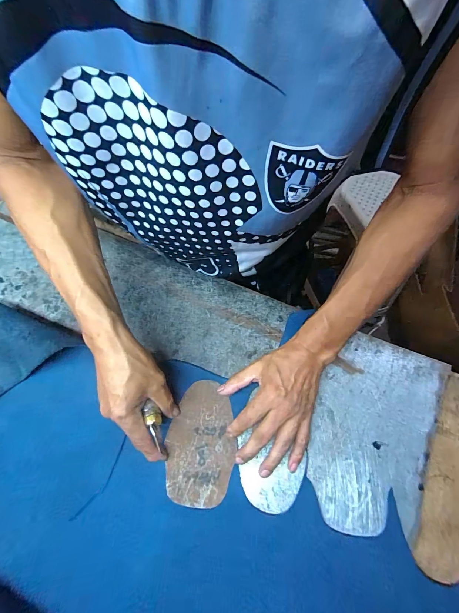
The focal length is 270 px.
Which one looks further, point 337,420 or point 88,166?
point 337,420

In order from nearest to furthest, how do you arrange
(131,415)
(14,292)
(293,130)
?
(293,130)
(131,415)
(14,292)

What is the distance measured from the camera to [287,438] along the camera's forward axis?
0.316 m

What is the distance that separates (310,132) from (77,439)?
43.1cm

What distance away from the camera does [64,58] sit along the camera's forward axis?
0.169 metres

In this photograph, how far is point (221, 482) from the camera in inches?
12.70

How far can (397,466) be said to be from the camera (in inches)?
12.78

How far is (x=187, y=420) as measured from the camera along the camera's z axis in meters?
0.354

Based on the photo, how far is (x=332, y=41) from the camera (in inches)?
5.84

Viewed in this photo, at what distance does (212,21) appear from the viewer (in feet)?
0.485

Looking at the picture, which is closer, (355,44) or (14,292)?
(355,44)

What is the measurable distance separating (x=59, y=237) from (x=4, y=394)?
0.235m

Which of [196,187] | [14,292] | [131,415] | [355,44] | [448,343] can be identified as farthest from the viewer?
[448,343]

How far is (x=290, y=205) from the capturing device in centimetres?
25.2

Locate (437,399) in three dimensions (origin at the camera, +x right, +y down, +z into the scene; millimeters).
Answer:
(268, 119, 352)

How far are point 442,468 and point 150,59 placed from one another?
480 millimetres

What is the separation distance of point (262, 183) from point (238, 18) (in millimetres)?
104

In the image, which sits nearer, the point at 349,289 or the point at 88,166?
the point at 88,166

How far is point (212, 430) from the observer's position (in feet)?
1.140

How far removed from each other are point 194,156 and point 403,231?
231mm

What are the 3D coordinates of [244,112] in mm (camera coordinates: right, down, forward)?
(10, -134, 189)

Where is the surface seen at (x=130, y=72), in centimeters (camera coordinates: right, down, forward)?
(-6.3, -14.8, 17.3)

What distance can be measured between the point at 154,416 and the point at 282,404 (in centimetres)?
14.8
